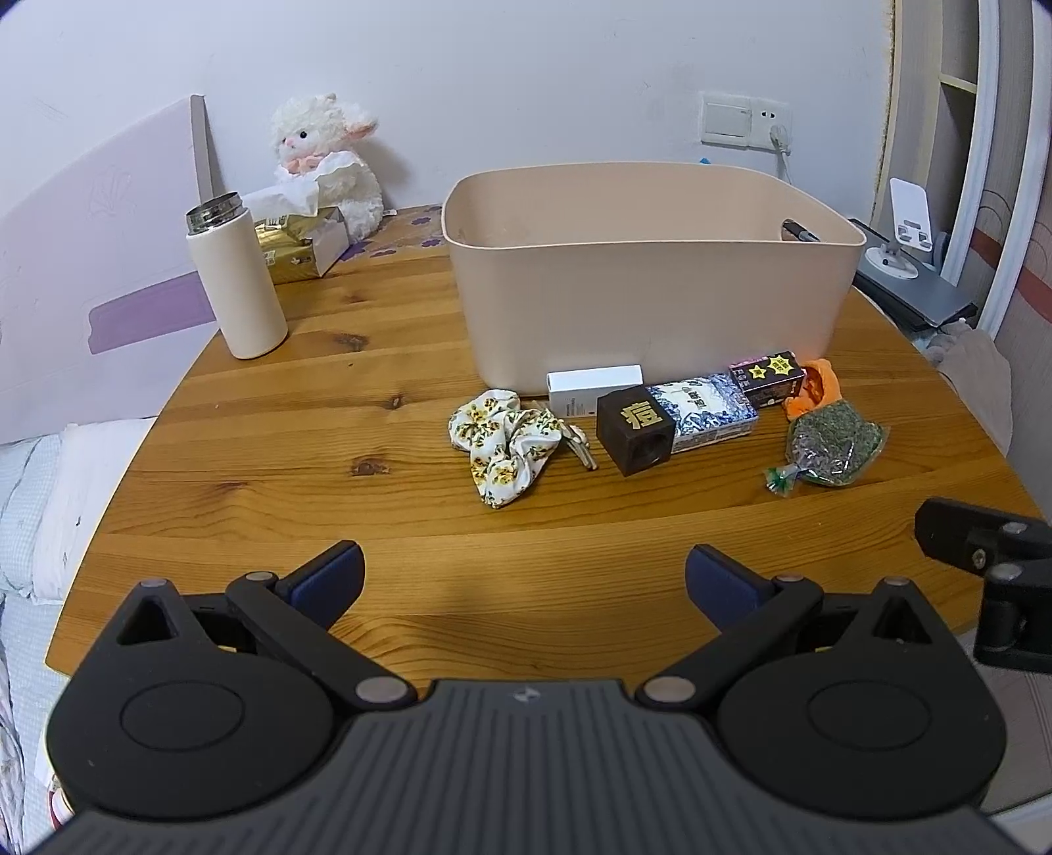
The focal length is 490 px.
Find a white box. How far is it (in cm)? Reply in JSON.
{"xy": [575, 393], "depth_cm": 30.0}
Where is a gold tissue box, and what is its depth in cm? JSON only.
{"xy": [301, 247], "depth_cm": 51.1}
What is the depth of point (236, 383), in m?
0.387
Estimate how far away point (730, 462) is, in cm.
28.2
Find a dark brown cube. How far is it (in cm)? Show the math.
Location: (633, 429)
Edge pixels: (617, 390), (652, 466)
Size in the image = √((652 - 617)² + (466 - 390)²) = 84 px
Actual size ≈ 4.9 cm
Depth = focal length × actual size / size in the image = 490 × 4.9 / 84 = 28.6 cm
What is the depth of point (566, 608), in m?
0.223
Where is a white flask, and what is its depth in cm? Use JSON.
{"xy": [224, 247], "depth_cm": 33.7}
